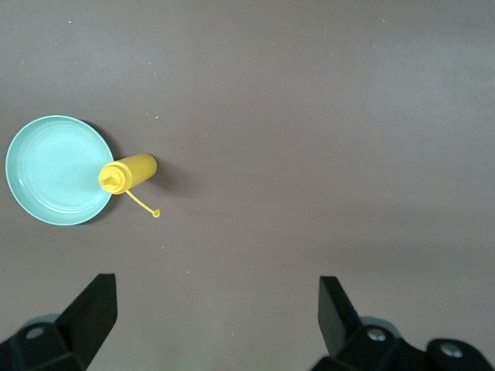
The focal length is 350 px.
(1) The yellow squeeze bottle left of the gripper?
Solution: Yes
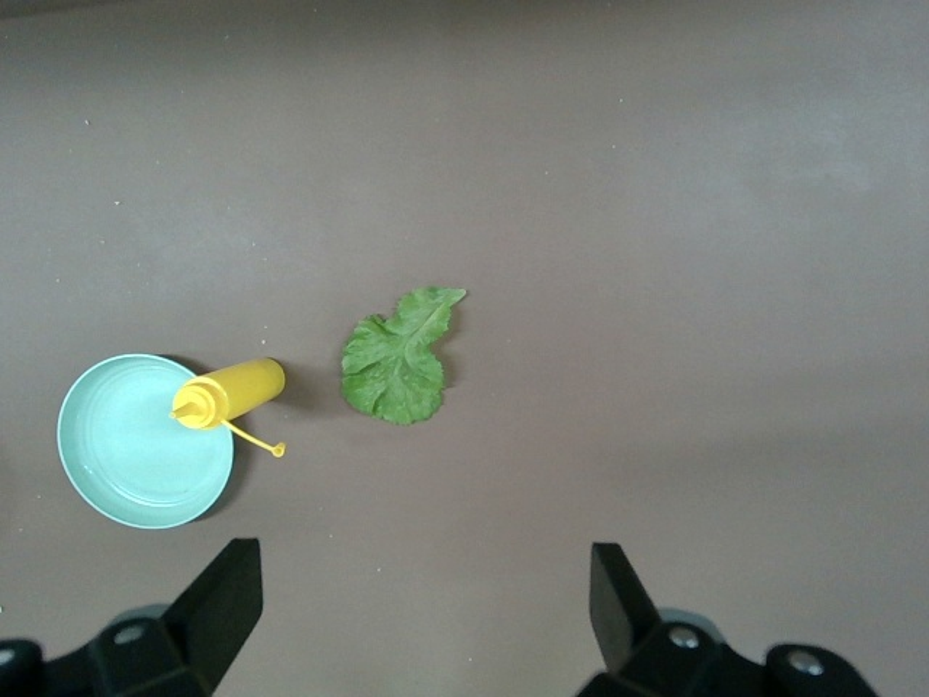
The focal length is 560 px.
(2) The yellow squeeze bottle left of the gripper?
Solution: Yes
